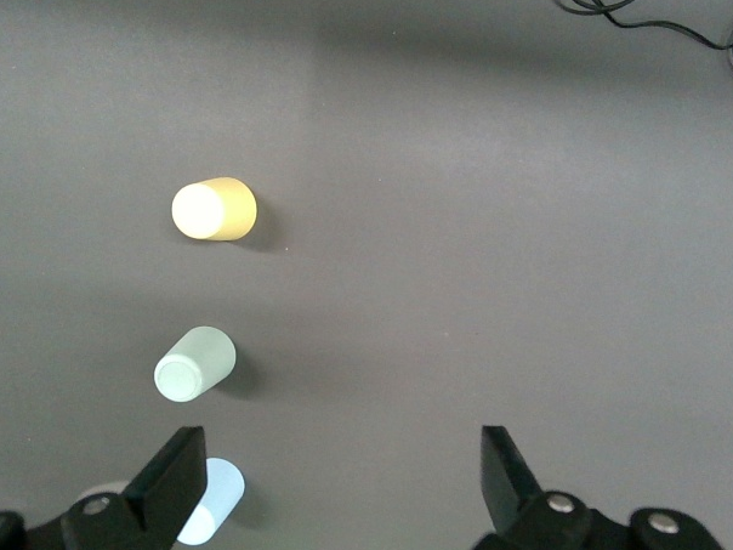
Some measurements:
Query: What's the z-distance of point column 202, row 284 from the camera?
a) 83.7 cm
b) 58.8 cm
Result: b) 58.8 cm
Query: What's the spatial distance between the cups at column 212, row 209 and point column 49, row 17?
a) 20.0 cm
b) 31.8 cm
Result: b) 31.8 cm
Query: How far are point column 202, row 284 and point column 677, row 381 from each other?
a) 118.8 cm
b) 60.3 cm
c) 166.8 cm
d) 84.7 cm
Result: b) 60.3 cm
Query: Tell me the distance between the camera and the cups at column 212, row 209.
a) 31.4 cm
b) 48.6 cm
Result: b) 48.6 cm
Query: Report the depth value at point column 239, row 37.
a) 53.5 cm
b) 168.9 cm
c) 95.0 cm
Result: a) 53.5 cm
